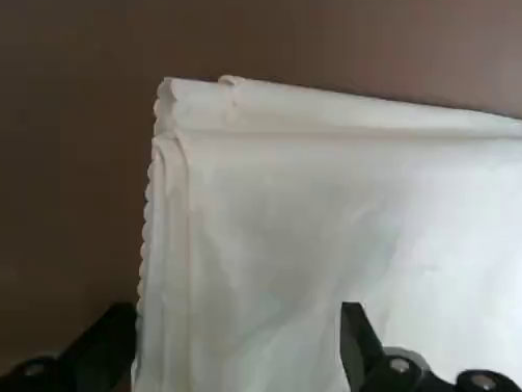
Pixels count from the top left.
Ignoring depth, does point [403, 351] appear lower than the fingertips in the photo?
Yes.
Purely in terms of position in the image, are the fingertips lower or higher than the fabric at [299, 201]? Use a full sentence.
The fingertips are lower in the image.
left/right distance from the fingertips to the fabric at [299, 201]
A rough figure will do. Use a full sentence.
The left-right offset of the fabric at [299, 201] with respect to the end effector is 0.02 m right.
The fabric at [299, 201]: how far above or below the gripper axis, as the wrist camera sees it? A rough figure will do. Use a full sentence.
In the end effector frame, the vertical misalignment between the approach axis and the fabric at [299, 201] is 0.04 m up.
